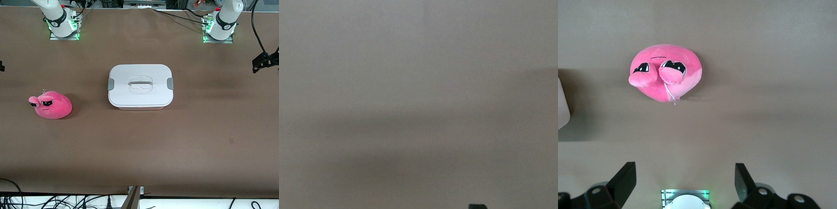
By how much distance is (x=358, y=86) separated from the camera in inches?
22.43

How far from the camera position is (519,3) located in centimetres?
55.3

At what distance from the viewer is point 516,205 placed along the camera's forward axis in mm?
636

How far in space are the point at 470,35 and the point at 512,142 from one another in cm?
19.8

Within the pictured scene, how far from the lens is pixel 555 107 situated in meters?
0.59

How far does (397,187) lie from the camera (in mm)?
619

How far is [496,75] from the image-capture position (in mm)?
581

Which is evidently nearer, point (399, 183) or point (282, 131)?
point (282, 131)

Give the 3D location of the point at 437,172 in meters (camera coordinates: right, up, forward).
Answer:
(0.033, -0.117, 0.615)

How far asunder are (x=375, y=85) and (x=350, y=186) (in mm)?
190

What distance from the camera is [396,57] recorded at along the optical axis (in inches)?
22.04

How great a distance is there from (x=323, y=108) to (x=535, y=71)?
0.36 m

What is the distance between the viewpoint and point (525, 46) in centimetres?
57.2

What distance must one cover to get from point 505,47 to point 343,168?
0.34 m

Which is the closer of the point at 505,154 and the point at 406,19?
the point at 406,19

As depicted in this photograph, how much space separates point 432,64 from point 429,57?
0.043ft

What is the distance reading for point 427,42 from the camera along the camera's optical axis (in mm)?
556

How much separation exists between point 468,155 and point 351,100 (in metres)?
0.22

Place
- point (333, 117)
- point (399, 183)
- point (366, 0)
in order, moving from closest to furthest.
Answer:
1. point (366, 0)
2. point (333, 117)
3. point (399, 183)

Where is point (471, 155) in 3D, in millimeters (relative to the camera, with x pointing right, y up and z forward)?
(91, -87, 612)

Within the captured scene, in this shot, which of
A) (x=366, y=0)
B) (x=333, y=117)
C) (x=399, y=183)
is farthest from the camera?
(x=399, y=183)

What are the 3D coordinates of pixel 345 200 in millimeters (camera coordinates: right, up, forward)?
(-132, -172, 621)

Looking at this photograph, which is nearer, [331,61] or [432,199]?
[331,61]
